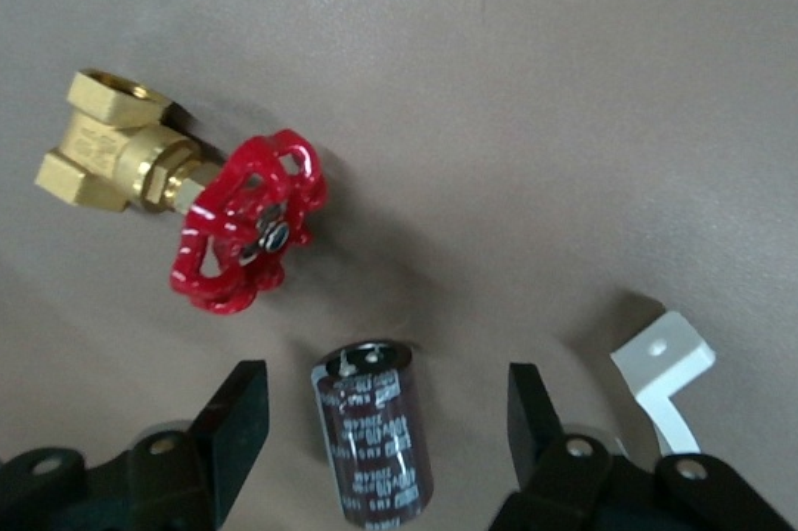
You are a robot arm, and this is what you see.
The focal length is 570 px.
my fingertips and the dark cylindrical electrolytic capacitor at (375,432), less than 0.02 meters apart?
Yes.

